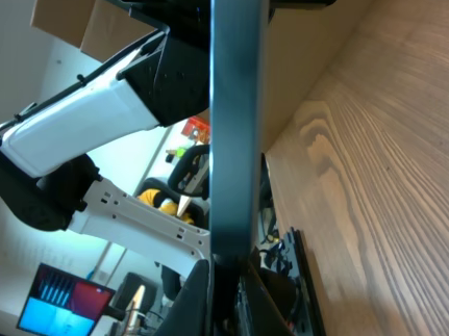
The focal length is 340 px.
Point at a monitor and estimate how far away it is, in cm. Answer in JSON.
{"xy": [66, 305], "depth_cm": 147.4}
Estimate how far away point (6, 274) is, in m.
3.170
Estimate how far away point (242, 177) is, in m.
0.048
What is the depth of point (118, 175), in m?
2.727
